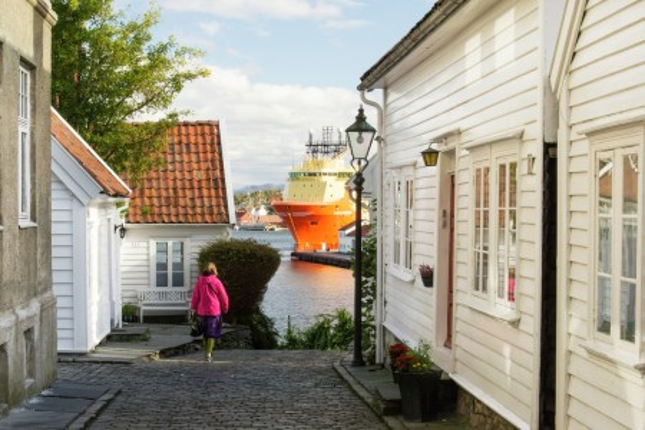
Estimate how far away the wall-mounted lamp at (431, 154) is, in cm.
1146.9
